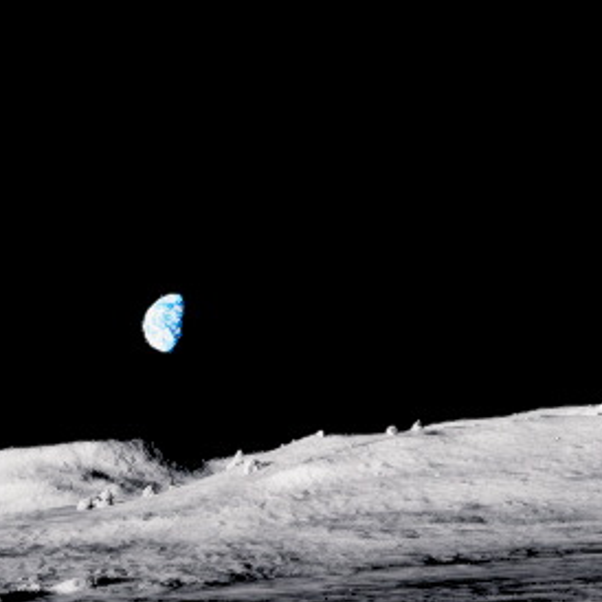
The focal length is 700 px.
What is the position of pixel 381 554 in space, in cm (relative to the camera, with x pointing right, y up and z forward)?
(413, -1324, 3444)

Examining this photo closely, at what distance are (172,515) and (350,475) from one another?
63.9ft

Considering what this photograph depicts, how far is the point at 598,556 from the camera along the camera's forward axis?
19.2 meters

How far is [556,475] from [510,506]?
11430mm

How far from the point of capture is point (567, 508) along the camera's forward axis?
4486 centimetres

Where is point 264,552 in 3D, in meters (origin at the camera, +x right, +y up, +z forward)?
(-2.12, -15.48, 40.82)

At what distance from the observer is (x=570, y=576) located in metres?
9.04

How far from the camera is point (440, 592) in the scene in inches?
368

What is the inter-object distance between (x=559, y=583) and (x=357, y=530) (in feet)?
137

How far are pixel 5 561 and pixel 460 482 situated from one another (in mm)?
38243

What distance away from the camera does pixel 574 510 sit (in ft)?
143

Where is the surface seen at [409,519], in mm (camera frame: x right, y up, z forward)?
(7998, -16402, 49502)

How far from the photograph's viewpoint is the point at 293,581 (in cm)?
2382

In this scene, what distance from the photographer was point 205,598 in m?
16.3

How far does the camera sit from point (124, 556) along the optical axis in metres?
46.5

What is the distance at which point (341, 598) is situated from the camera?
1081 cm

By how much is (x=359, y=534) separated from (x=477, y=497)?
1376cm

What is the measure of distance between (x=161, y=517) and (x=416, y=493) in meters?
28.7
